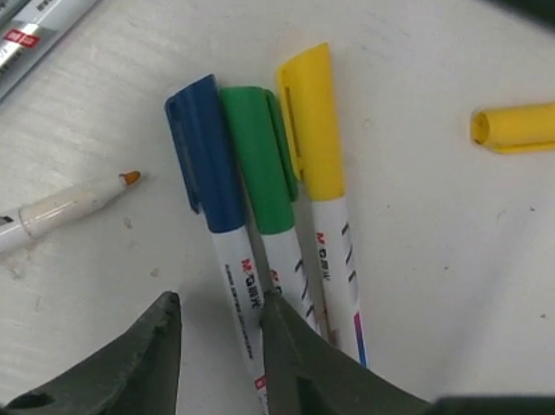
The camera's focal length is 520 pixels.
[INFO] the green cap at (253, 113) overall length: 4.0 centimetres
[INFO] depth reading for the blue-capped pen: 13.4 centimetres
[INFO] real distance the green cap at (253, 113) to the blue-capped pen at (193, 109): 1.6 centimetres
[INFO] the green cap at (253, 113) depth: 13.7 centimetres
